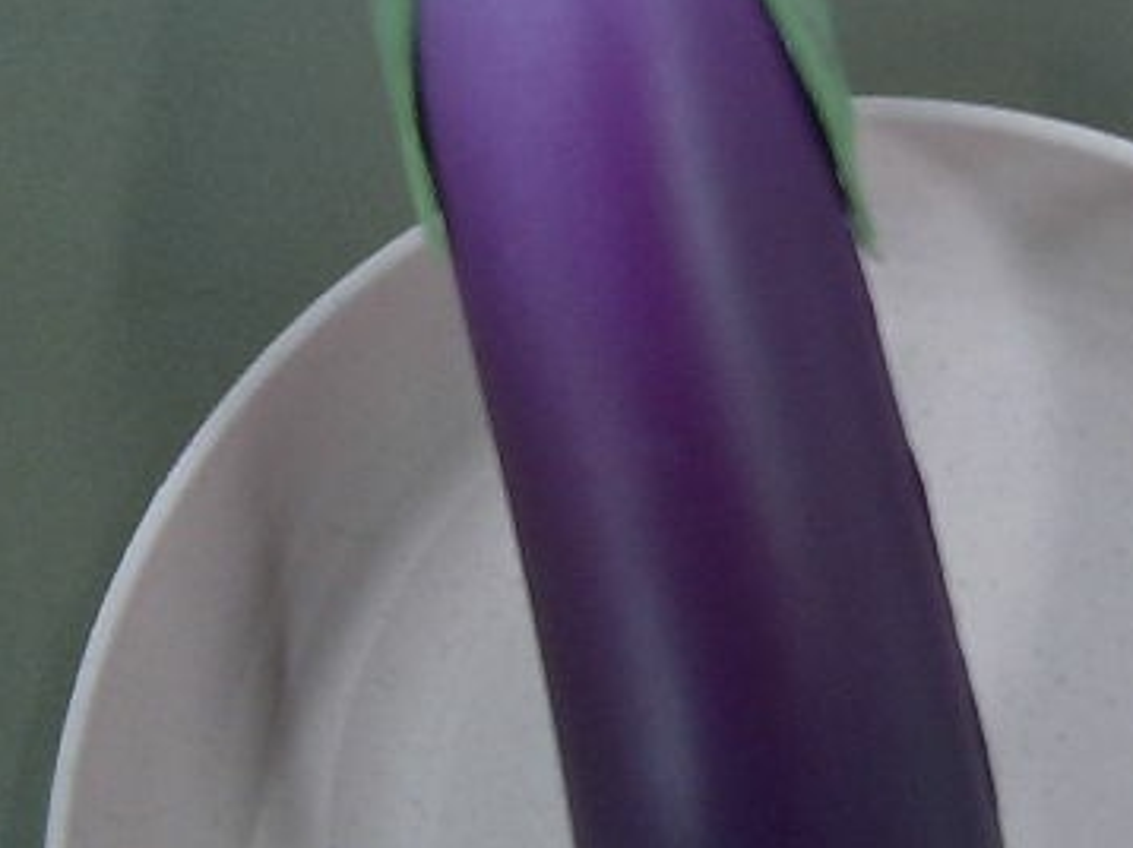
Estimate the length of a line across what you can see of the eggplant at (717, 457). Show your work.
Physical size ≈ 3.5 cm
Edges: (509, 499), (900, 422)
Apparent size = √((900 - 509)² + (499 - 422)²) = 399 px
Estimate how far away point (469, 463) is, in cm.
20.2
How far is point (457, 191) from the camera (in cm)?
12.1
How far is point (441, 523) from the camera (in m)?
0.203
